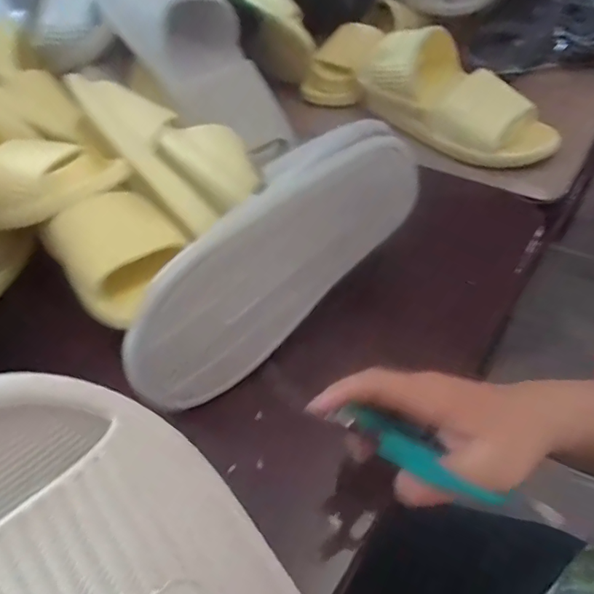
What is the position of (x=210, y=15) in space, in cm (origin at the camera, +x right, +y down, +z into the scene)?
(-8.8, -28.5, 47.7)

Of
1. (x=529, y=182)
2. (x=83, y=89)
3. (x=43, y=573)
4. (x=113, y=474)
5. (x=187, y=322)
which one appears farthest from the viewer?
(x=529, y=182)

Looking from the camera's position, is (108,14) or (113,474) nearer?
(113,474)

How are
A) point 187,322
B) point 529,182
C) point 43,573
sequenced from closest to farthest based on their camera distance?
point 43,573, point 187,322, point 529,182

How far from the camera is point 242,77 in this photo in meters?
0.516

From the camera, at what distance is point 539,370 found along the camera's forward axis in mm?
1241

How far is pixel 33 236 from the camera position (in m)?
0.467

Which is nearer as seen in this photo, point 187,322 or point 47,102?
point 187,322

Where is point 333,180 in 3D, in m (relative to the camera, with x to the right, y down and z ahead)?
(0.028, -0.092, 0.370)

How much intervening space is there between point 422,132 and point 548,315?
0.865 metres

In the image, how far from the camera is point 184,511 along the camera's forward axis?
0.585ft

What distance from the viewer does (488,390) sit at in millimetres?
271

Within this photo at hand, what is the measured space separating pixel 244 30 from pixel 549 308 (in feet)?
3.355

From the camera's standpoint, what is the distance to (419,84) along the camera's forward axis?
55.7 centimetres

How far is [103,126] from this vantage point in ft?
1.468

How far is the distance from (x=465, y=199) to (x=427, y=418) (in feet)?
1.174

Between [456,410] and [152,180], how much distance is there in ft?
1.077

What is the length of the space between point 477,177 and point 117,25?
0.426 meters

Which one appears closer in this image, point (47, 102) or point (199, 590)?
point (199, 590)

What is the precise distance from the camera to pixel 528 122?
1.742 ft

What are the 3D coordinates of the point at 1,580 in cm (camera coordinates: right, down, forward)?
(-9.5, 9.1, 15.0)

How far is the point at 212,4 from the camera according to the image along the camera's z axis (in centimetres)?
47.4

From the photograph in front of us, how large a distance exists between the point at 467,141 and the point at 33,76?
1.642 ft
